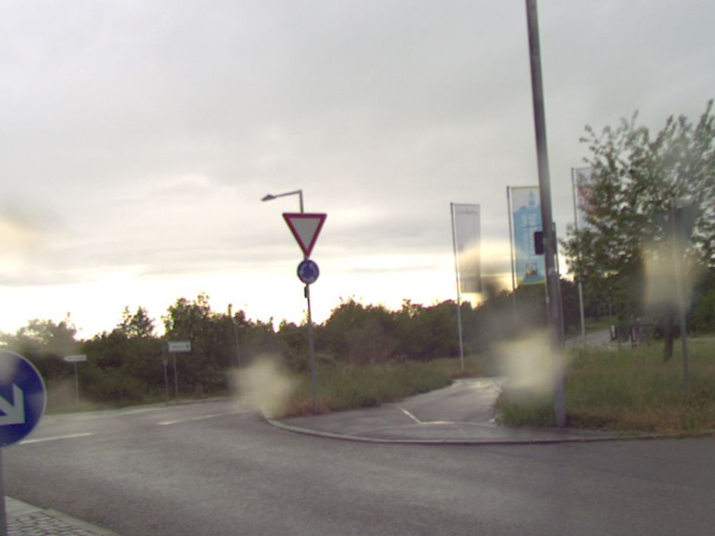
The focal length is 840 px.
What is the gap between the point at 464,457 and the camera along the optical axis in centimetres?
893

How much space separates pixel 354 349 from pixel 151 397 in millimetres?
26839

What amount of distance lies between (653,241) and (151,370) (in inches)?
1544

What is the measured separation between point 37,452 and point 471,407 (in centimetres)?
713

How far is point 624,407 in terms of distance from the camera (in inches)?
415

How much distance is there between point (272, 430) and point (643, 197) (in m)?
15.7

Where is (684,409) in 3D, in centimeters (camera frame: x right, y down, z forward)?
(404, 171, 1039)

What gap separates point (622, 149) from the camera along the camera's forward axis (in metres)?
23.4

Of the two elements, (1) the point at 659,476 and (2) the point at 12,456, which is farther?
(2) the point at 12,456

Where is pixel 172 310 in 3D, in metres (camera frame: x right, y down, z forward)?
(-16.10, 3.63, 73.08)

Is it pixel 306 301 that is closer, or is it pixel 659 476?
pixel 659 476

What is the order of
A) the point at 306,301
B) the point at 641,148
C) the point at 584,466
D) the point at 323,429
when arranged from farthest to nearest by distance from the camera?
the point at 306,301
the point at 641,148
the point at 323,429
the point at 584,466

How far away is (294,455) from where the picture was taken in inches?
379

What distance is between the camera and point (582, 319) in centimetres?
3239

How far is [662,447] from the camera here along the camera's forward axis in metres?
9.27

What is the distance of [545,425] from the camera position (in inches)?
419

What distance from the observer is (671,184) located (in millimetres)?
23666

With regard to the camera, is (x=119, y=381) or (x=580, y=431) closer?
(x=580, y=431)

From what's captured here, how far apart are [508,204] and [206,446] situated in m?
26.9

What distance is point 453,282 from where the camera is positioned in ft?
125

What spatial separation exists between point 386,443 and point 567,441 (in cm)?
222

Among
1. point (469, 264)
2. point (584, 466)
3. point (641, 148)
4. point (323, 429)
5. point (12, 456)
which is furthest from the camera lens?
point (469, 264)

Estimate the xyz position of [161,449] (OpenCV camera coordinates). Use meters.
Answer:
(-2.46, 2.21, 10.41)
